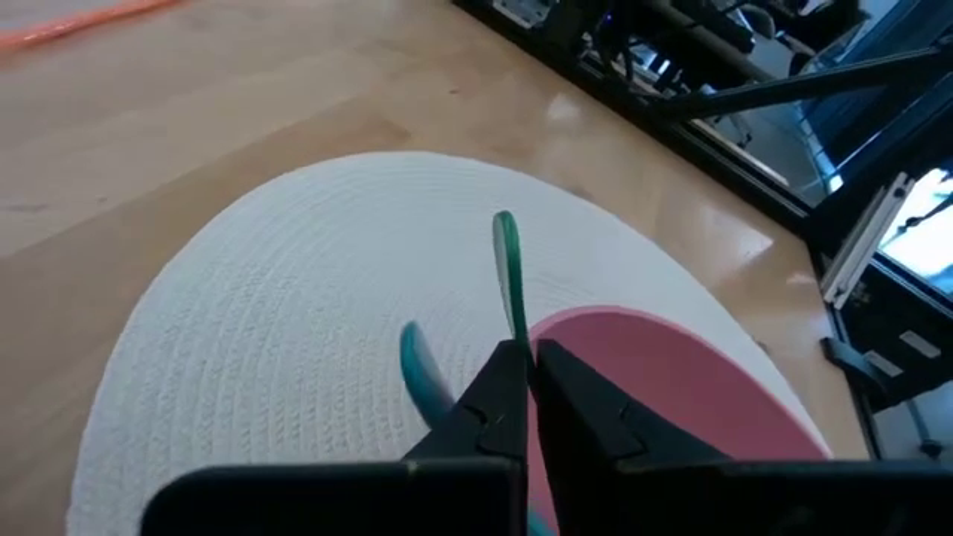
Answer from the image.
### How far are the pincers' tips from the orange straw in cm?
30.9 cm

